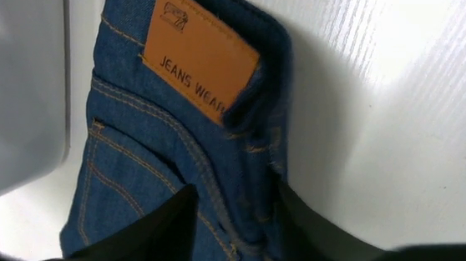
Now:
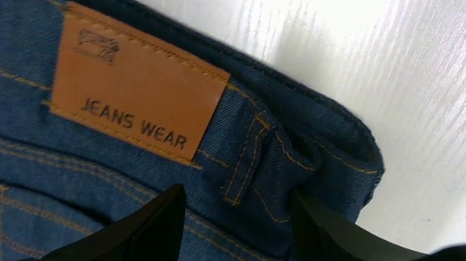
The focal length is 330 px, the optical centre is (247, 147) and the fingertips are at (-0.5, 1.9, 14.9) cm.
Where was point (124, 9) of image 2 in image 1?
out of view
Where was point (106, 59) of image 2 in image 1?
[179, 27]
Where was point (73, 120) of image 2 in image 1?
[155, 72]
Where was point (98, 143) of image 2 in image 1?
[168, 95]
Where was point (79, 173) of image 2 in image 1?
[156, 119]
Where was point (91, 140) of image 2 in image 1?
[164, 91]
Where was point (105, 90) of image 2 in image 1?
[176, 52]
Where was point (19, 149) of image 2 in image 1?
[117, 93]
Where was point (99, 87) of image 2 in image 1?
[172, 49]
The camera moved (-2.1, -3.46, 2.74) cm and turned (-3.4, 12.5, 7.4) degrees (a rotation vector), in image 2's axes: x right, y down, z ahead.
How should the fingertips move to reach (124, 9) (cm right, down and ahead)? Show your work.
In image 1: out of view, so can't triangulate
Depth by eye: about 14.1 cm
Right of the camera = (x - centre x) * depth / focal length = (124 - 247) * 14.1 / 330 = -5.3 cm
Down from the camera = (y - centre y) * depth / focal length = (9 - 147) * 14.1 / 330 = -5.9 cm
From the fingertips = (right, down, depth) - fingertips = (-5.3, -5.9, 14.1) - (-0.5, 1.9, 14.9) = (-4.8, -7.8, -0.8) cm
Between the fingers? no
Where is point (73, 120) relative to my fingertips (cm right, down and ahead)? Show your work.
In image 1: (155, 72)
Lens distortion: small
With the camera's turn undone = (155, 72) rotated by (3.4, -12.5, -7.4) degrees = (57, 62)
Parallax in y = 62 - 120 = -58 px
Pixels from centre = 62 - 147 = -85 px
Depth = (focal length * move down - pixels from centre * move ahead) / parallax = (330 * (-3.46) - (-85) * 2.74) / (-58) = (-1141.8 - (-232.9)) / (-58) = -908.9 / (-58) = 15.7 cm
Right of the camera = (x - centre x) * depth / focal length = (73 - 247) * 15.7 / 330 = -8.3 cm
Down from the camera = (y - centre y) * depth / focal length = (120 - 147) * 15.7 / 330 = -1.3 cm
From the fingertips = (right, down, depth) - fingertips = (-8.3, -1.3, 15.7) - (-0.5, 1.9, 14.9) = (-7.8, -3.2, 0.8) cm
Between the fingers? no
